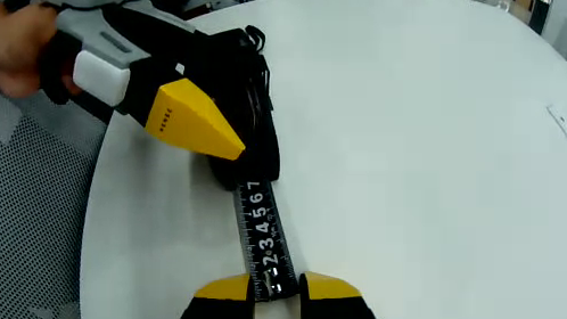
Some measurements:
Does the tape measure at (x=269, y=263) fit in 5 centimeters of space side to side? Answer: yes
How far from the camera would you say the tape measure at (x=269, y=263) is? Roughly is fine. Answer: 0.11 meters
